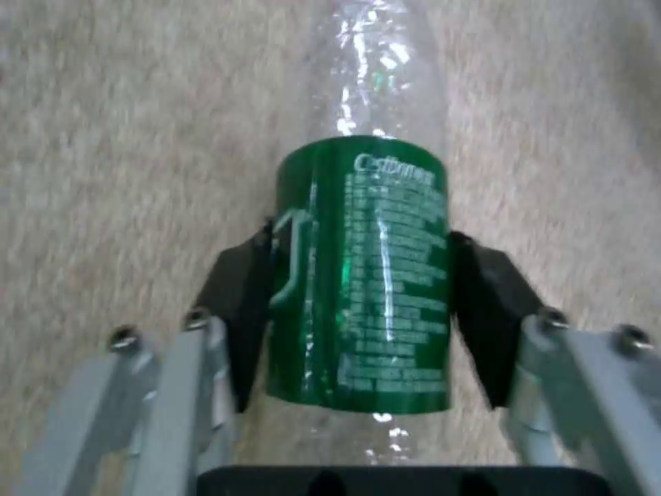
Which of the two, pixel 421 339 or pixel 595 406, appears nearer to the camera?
pixel 595 406

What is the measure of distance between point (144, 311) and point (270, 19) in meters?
0.10

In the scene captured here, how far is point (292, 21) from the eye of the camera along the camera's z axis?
0.14m

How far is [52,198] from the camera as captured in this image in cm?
10.1

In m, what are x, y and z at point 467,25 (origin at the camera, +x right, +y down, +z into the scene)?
(0.075, -0.093, 0.184)

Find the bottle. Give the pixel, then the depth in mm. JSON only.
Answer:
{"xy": [361, 275], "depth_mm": 89}

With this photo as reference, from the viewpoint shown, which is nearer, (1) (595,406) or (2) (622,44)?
(1) (595,406)

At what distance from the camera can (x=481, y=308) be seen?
3.75 inches

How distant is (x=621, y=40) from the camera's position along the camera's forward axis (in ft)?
0.81

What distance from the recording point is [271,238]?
109 millimetres

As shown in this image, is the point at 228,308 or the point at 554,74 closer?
the point at 228,308

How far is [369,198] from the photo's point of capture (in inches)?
3.60

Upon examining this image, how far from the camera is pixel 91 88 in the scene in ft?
0.36

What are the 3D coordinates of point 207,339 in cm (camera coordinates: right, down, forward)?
(-2.8, 1.5, 7.5)

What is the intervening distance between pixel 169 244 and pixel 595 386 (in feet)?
0.39

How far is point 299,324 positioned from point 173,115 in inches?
2.90

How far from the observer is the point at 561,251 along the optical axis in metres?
0.19

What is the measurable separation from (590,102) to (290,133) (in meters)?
0.21
